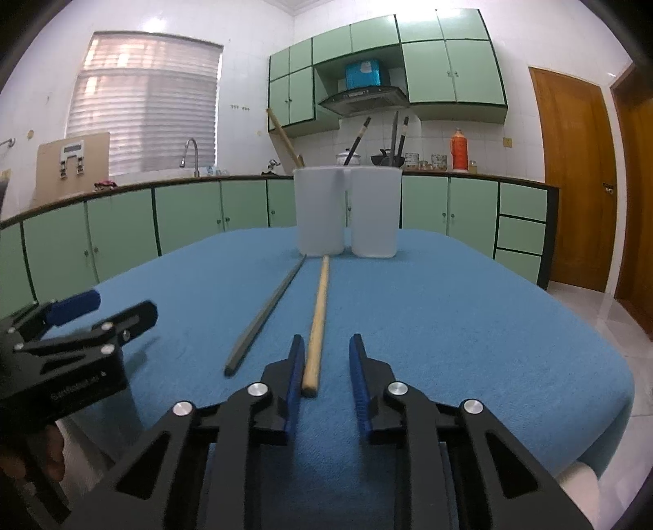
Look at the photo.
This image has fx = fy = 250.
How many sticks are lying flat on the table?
Two sticks are lying on the table.
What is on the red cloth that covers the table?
The cloth on the table is blue, not red, and it has two white containers and two sticks on it.
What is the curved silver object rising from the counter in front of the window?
It is a faucet.
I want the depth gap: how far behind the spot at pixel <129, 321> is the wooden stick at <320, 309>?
6.5 cm
